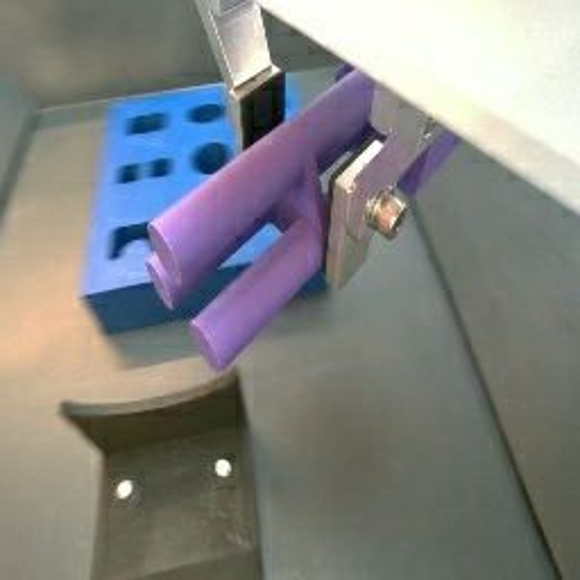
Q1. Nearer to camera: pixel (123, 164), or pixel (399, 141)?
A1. Pixel (399, 141).

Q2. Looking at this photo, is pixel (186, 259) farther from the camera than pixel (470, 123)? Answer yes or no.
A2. Yes.

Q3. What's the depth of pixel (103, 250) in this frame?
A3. About 32.8 cm.

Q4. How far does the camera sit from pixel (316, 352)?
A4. About 33.1 cm.

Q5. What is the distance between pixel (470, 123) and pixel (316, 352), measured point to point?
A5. About 27.6 cm.

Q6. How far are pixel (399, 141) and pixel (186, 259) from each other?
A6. About 6.5 cm.

